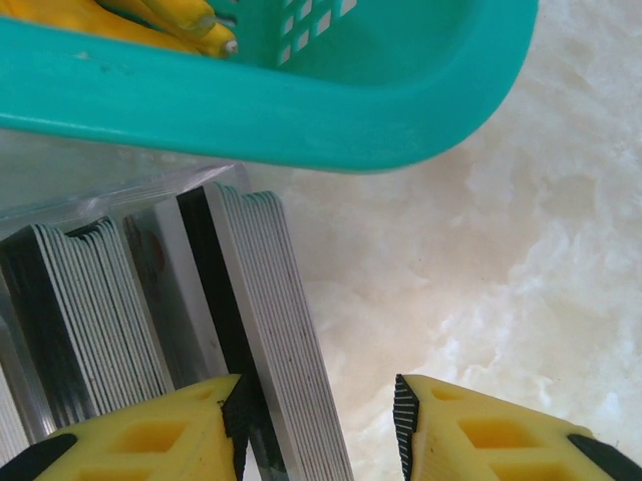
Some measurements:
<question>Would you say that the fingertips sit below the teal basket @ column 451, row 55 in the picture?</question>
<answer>Yes.</answer>
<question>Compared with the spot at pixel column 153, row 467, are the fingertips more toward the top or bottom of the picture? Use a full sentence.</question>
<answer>The fingertips are closer to the top edge than the spot at pixel column 153, row 467.</answer>
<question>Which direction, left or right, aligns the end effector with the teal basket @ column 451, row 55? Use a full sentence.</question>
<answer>Relative to the gripper, the teal basket @ column 451, row 55 is on the right.</answer>
